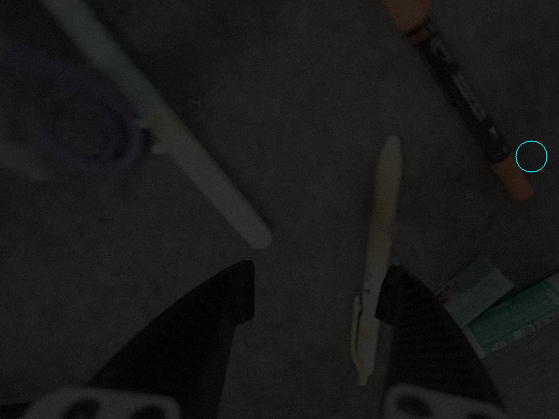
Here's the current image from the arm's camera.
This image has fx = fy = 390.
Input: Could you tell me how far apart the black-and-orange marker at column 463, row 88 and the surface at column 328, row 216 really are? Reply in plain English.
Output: Around 0.086 m, point to point.
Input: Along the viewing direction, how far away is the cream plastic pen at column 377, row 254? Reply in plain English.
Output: I'd estimate 0.204 m.
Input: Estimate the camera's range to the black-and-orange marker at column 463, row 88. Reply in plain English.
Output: 0.180 m, roughly.
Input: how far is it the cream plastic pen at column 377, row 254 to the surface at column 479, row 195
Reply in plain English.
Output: Around 0.061 m, point to point.
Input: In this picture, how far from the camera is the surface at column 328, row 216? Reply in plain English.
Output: 0.203 m from the camera.
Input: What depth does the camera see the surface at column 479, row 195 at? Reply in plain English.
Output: Depth: 0.205 m.
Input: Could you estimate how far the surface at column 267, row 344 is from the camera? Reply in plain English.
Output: That's 0.225 m.
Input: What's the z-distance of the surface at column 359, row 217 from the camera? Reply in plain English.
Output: The camera is 0.204 m from the surface at column 359, row 217.
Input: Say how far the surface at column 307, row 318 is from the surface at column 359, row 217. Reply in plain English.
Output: That's roughly 0.065 m.
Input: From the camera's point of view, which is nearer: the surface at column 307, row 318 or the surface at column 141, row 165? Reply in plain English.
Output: The surface at column 141, row 165, by the look of it.
